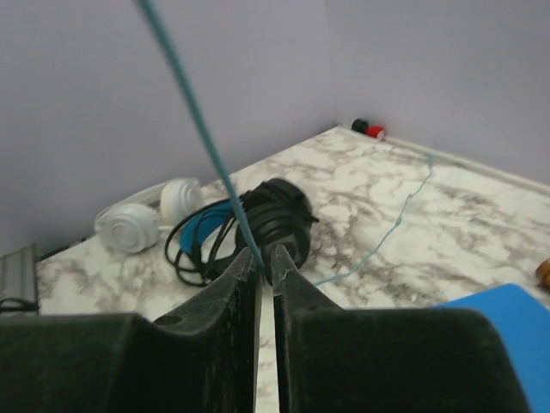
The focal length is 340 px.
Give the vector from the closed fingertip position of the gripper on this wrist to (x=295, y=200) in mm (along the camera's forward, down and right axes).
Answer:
(311, -32, 30)

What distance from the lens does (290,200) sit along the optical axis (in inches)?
18.03

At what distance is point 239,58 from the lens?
696mm

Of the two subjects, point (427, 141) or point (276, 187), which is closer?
point (276, 187)

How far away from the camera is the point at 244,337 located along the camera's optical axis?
0.09 meters

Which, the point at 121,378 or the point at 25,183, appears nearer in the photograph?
the point at 121,378

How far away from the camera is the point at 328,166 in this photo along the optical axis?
0.70 meters

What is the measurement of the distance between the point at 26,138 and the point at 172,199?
26.5 centimetres

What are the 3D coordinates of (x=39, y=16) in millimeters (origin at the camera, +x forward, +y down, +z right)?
(501, -289, -359)

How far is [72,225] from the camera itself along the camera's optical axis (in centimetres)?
64.7

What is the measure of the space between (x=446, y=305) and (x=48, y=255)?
0.67m

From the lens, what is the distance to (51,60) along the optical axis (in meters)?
0.53

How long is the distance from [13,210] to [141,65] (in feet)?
1.12

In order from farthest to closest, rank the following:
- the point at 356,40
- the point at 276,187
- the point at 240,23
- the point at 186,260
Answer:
1. the point at 356,40
2. the point at 240,23
3. the point at 186,260
4. the point at 276,187

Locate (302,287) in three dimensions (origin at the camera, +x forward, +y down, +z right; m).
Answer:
(0.093, 0.022, 0.007)

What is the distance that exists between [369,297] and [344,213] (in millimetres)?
177

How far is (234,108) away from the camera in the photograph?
0.73 metres

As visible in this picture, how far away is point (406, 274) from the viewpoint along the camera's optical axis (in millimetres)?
436

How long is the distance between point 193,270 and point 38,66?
0.41 m

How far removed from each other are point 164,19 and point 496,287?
65.9 cm

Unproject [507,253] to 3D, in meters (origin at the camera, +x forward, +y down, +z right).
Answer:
(0.436, 0.058, 0.301)

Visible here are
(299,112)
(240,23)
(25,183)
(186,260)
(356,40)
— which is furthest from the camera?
(299,112)

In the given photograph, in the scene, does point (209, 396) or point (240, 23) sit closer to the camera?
point (209, 396)

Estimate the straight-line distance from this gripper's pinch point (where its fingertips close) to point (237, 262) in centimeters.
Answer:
3.3

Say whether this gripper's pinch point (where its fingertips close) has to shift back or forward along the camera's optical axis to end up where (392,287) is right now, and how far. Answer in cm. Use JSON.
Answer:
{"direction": "forward", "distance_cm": 27.2}

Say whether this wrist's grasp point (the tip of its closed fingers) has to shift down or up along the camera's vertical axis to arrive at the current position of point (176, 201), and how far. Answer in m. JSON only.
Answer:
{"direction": "up", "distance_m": 0.031}

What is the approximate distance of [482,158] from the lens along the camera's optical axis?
613 mm
